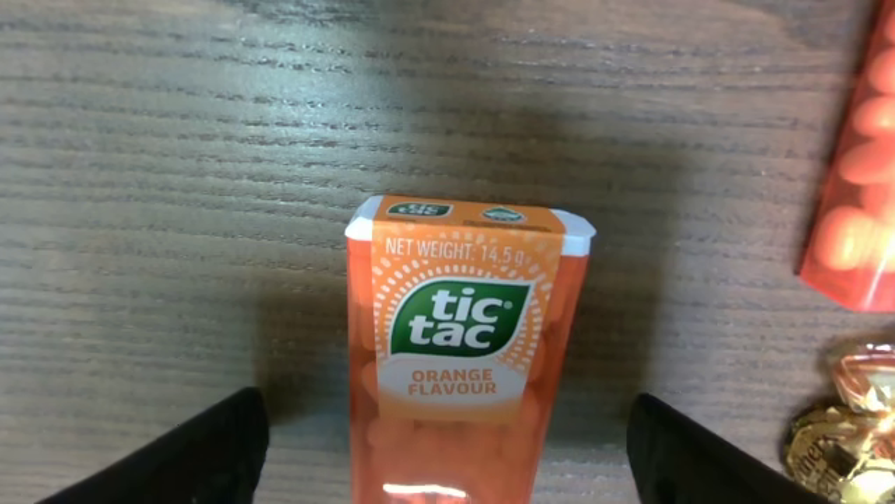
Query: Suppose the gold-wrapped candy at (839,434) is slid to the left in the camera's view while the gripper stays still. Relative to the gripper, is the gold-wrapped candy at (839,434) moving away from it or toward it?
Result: toward it
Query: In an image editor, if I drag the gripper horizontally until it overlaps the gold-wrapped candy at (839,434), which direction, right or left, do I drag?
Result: right
